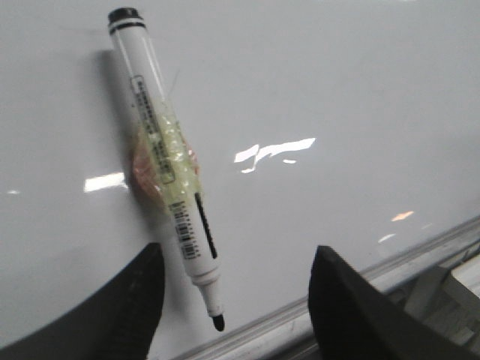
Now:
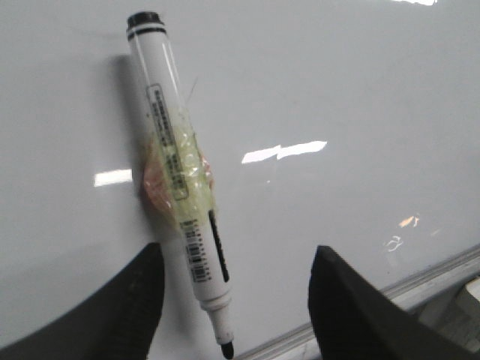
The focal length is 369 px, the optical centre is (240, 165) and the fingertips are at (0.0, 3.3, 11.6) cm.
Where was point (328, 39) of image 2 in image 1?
[306, 35]
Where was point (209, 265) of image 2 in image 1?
[197, 243]
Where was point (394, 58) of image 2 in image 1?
[370, 51]
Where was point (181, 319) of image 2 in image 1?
[174, 296]
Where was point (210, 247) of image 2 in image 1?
[198, 226]
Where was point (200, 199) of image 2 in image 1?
[186, 183]
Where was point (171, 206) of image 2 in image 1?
[160, 190]
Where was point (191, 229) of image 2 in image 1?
[179, 210]
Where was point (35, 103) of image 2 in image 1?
[26, 97]
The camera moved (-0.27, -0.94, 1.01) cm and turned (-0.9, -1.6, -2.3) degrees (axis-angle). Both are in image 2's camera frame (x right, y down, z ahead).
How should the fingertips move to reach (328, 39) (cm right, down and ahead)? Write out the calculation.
Same point in image 1: (306, 35)
Lens distortion: small
With the camera's turn undone = (306, 35) rotated by (0.9, 1.6, 2.3) degrees = (322, 31)
Shift in y = 31 - 39 = -8 px, too small to triangulate
Estimated depth ~ 22.1 cm
Right of the camera = (x - centre x) * depth / focal length = (328 - 240) * 22.1 / 369 = 5.3 cm
Down from the camera = (y - centre y) * depth / focal length = (39 - 165) * 22.1 / 369 = -7.5 cm
Offset = (right, down, depth) - fingertips = (5.3, -7.5, 22.1) - (0.0, 3.3, 11.6) = (5.3, -10.8, 10.5) cm
Between the fingers? no
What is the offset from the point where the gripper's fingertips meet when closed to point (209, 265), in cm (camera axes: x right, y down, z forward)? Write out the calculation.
Same point in image 1: (197, 243)
Lens distortion: small
With the camera's turn undone = (197, 243) rotated by (0.9, 1.6, 2.3) degrees = (205, 235)
Shift in y = 235 - 265 = -30 px
Pixels from centre = 235 - 165 = 70 px
Depth = (focal length * move down - pixels from centre * move ahead) / shift = (369 * (-0.94) - 70 * 1.01) / (-30) = (-346.86 - 70.7) / (-30) = -417.56 / (-30) = 13.9 cm
Right of the camera = (x - centre x) * depth / focal length = (209 - 240) * 13.9 / 369 = -1.2 cm
Down from the camera = (y - centre y) * depth / focal length = (265 - 165) * 13.9 / 369 = 3.8 cm
Offset = (right, down, depth) - fingertips = (-1.2, 3.8, 13.9) - (0.0, 3.3, 11.6) = (-1.2, 0.5, 2.3) cm
Between the fingers? no
